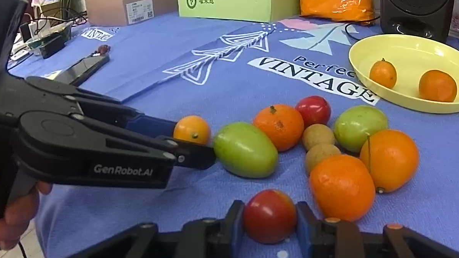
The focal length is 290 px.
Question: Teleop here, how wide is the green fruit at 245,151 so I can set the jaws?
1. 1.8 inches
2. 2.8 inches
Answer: 1.

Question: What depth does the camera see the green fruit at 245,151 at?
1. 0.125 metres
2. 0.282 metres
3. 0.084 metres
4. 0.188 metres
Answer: 4.

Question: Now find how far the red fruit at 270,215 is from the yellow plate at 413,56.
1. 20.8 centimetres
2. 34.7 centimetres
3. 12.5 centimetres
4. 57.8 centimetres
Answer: 2.

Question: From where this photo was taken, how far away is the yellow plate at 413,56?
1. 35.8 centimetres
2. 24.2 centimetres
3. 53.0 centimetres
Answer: 1.

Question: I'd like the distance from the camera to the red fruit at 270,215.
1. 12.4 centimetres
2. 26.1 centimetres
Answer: 1.

